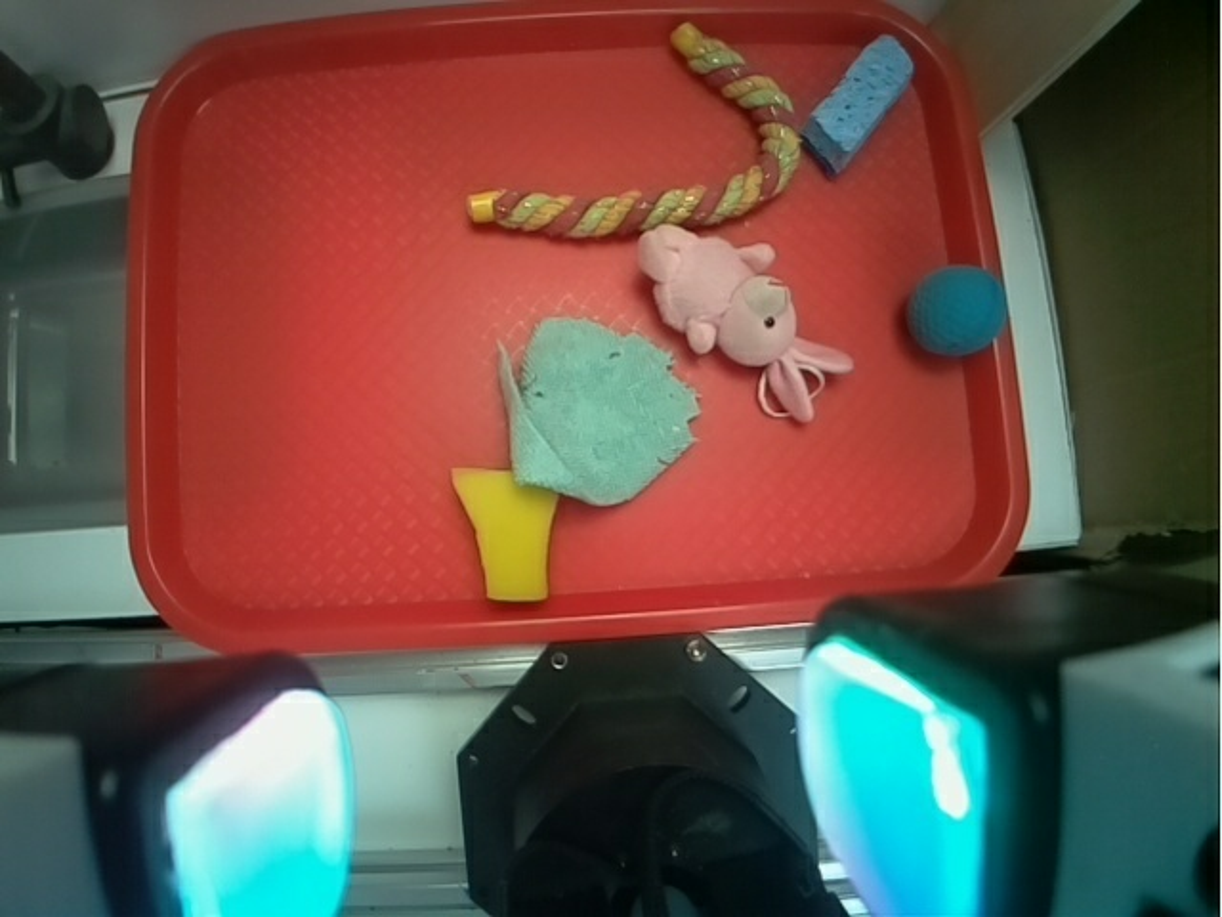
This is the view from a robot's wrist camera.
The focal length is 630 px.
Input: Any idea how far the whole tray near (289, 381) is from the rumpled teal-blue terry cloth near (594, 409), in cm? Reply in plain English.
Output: Measured in 3D, the distance from the whole tray near (289, 381) to the rumpled teal-blue terry cloth is 14.1 cm.
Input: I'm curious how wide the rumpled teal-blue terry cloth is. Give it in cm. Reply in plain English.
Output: The true width of the rumpled teal-blue terry cloth is 8.8 cm.
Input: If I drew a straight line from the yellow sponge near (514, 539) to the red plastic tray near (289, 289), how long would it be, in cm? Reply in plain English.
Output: A straight line from the yellow sponge to the red plastic tray near (289, 289) would be 15.9 cm long.
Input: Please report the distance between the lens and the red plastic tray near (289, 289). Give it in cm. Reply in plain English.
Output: From where the picture was taken, the red plastic tray near (289, 289) is about 28.9 cm away.
